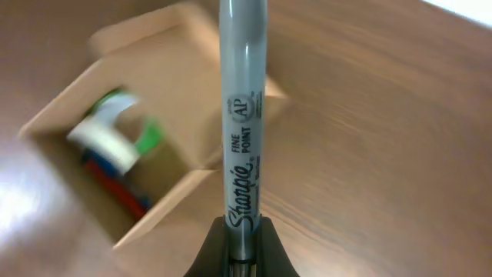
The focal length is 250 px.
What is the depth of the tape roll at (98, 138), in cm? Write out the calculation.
True size ≈ 9.1 cm
Edge pixels: (77, 125), (135, 162)
Size in the image = √((135 − 77)² + (162 − 125)²) = 69 px
Depth = focal length × true size / size in the image = 250 × 9.1 / 69 = 33.0 cm
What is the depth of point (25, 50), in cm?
42.6
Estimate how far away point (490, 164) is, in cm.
36.9
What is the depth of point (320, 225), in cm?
36.9
